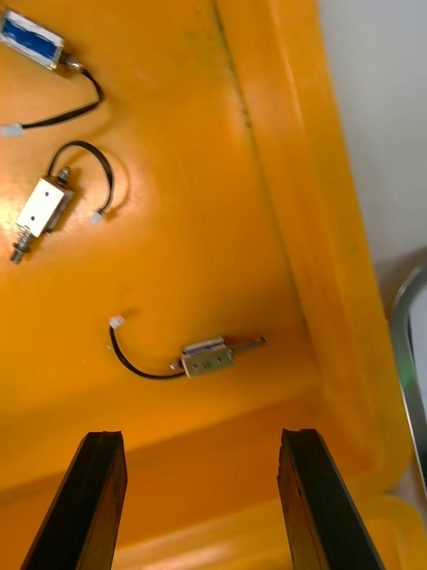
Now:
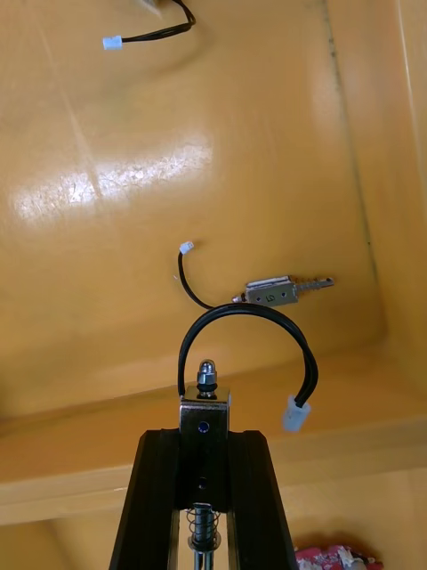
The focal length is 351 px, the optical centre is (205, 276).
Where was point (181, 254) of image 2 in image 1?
[111, 328]
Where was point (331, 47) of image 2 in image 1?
[246, 118]
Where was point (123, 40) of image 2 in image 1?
[24, 126]
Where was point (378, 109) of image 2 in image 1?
[293, 189]
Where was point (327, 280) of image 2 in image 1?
[262, 339]
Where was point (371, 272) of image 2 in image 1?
[302, 327]
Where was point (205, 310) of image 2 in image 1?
[144, 379]
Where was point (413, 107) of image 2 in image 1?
[321, 201]
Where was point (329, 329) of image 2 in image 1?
[268, 384]
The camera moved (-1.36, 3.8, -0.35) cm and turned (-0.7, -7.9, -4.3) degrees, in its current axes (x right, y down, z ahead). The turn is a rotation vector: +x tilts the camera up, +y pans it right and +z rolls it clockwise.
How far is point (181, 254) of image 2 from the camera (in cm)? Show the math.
Match in image 1: (111, 328)
Lens distortion: small
Without the rotation = (111, 328) rotated by (0.7, 7.9, 4.3) degrees = (158, 317)
Disparity in y = 317 − 254 = 63 px
Pixels from centre = 317 − 276 = 41 px
Depth = (focal length × move down − pixels from centre × move ahead) ÷ disparity = (351 × 3.8 − 41 × (-0.35)) ÷ 63 = (1333.8 − (-14.35)) ÷ 63 = 1348.15 ÷ 63 = 21.4 cm
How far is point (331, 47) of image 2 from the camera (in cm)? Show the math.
Match in image 1: (246, 118)
Lens distortion: small
Without the rotation = (246, 118) rotated by (0.7, 7.9, 4.3) degrees = (309, 114)
Disparity in y = 114 − 47 = 67 px
Pixels from centre = 114 − 276 = -162 px
Depth = (focal length × move down − pixels from centre × move ahead) ÷ disparity = (351 × 3.8 − (-162) × (-0.35)) ÷ 67 = (1333.8 − 56.7) ÷ 67 = 1277.1 ÷ 67 = 19.1 cm
